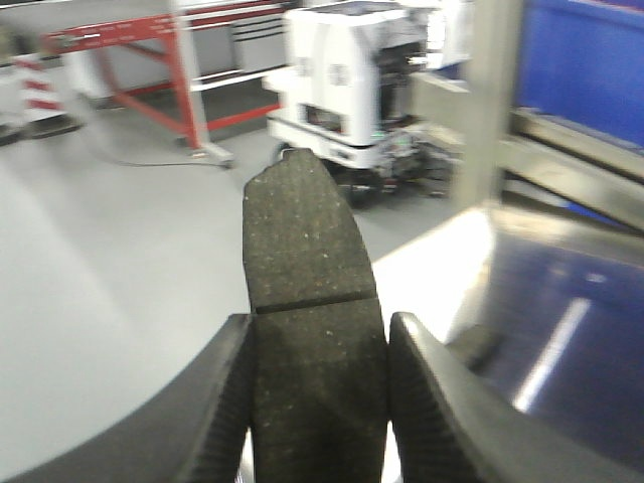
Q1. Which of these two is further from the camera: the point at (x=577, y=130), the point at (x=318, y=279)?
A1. The point at (x=577, y=130)

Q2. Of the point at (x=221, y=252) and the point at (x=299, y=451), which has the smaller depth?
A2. The point at (x=299, y=451)

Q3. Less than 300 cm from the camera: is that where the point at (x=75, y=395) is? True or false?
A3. True

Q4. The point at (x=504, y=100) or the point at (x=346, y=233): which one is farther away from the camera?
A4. The point at (x=504, y=100)

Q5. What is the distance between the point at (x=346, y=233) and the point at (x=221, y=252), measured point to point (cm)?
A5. 195.7 cm

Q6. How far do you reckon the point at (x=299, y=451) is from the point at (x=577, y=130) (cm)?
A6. 70.4 cm

